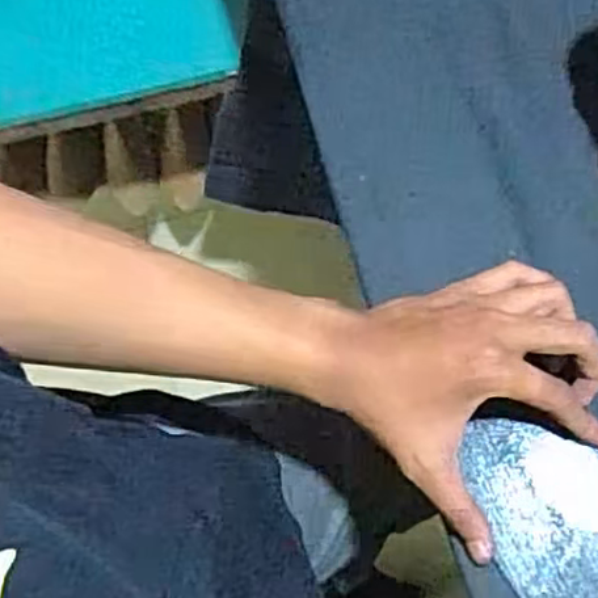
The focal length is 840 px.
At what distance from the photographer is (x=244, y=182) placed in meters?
1.123

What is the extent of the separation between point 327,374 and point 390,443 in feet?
0.161

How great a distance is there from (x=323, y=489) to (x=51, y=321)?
27.9 centimetres

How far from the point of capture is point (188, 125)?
124.6 centimetres

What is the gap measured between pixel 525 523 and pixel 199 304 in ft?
0.681

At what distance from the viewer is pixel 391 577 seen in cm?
119.6

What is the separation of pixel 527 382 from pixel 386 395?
0.240 ft

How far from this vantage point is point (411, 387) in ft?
1.408

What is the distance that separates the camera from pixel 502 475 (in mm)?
453

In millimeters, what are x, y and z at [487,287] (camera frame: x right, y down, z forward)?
(105, -6, 458)

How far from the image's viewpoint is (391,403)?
43.3cm

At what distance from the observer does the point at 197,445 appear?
1.733ft

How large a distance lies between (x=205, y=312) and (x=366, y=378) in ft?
0.288

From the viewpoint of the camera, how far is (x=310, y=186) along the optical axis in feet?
3.638

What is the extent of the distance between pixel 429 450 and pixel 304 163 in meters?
0.712

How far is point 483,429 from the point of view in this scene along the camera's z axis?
0.462m

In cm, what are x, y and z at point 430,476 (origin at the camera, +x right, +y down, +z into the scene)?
(6.9, 9.3, 43.1)

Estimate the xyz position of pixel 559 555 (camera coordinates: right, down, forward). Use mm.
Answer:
(139, 137, 431)
